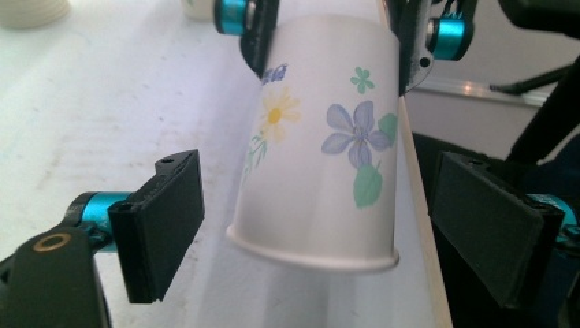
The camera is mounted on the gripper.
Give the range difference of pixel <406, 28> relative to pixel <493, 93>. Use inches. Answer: -35.8
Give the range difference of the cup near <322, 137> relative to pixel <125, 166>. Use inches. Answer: -4.9
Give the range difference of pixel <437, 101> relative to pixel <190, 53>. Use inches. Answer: 27.4
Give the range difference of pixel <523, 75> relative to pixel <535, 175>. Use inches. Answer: 30.6
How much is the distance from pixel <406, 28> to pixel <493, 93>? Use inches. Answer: 44.8
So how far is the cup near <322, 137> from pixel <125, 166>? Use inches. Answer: 7.1
